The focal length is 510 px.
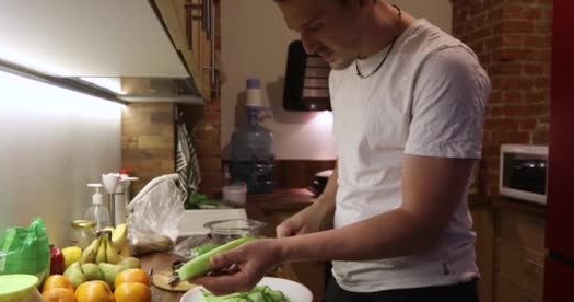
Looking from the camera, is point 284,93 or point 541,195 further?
point 284,93

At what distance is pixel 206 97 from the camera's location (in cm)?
208

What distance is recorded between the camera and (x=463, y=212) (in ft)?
3.29

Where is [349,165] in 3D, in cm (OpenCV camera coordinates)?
(13, 3, 107)

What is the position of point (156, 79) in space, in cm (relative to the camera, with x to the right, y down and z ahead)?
(-38, -21, 149)

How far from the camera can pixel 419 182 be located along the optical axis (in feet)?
2.79

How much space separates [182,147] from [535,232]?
1.70 meters

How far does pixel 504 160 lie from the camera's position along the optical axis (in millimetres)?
2532

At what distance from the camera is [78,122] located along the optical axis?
1553 mm

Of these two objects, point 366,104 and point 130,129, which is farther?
point 130,129

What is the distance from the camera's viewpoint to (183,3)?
85 cm

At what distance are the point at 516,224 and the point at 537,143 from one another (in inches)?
19.6

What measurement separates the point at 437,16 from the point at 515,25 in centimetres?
58

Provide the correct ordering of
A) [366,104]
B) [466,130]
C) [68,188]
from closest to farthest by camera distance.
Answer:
[466,130], [366,104], [68,188]

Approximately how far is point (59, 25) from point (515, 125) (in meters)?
2.55

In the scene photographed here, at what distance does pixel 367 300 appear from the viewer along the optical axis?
102 cm

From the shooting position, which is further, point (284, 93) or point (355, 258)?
point (284, 93)

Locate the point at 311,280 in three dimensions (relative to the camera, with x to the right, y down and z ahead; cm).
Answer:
(12, 64, 252)

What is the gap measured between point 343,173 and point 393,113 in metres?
0.21

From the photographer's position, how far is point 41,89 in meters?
1.25

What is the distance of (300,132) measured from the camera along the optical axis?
3.09m

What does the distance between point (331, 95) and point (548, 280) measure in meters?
1.28

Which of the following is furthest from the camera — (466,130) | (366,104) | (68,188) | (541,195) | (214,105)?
(214,105)
